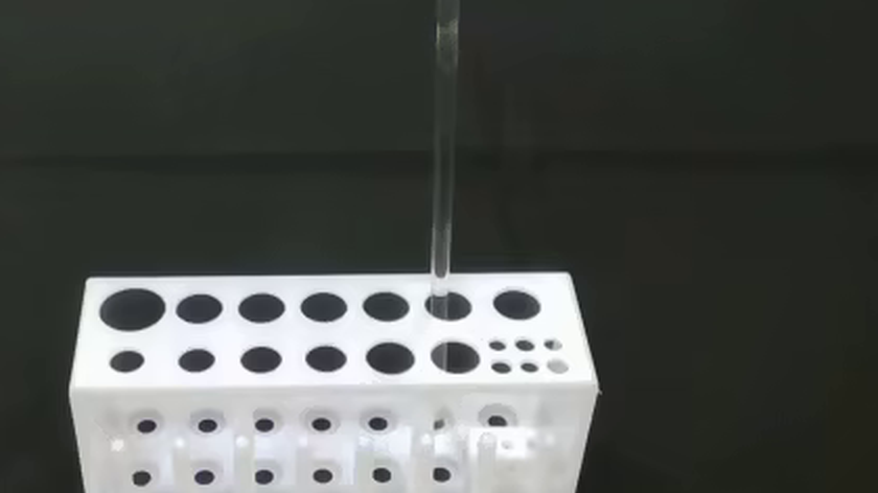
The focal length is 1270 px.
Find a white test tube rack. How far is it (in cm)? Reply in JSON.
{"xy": [333, 418], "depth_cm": 57.4}
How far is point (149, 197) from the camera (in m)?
0.780
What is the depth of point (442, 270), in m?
0.579
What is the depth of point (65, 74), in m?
0.880
